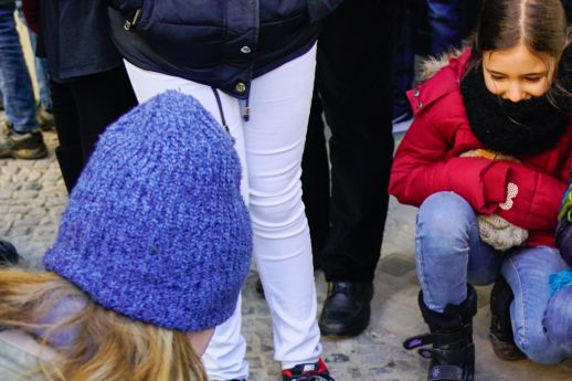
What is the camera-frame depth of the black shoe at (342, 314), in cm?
368.0
